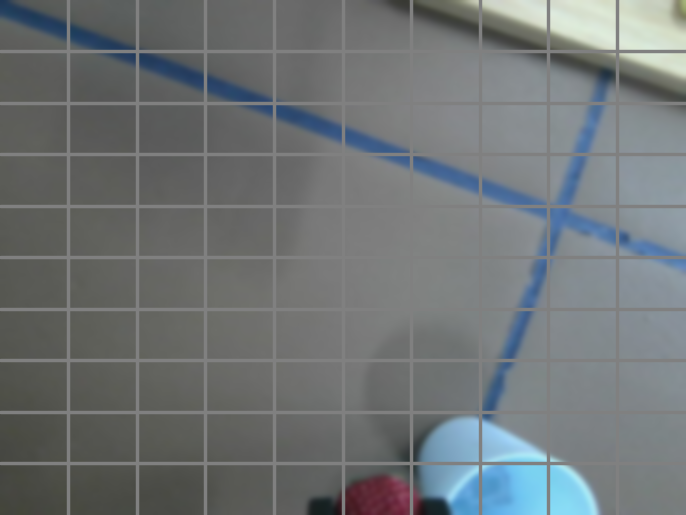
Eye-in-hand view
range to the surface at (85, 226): 11in
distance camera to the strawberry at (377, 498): 6in
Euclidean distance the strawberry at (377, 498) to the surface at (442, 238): 7in
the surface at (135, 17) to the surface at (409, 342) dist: 10in
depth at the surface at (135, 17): 11in
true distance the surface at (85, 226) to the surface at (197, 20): 5in
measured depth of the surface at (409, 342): 12in
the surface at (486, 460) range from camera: 9in
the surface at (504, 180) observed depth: 12in
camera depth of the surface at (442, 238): 12in
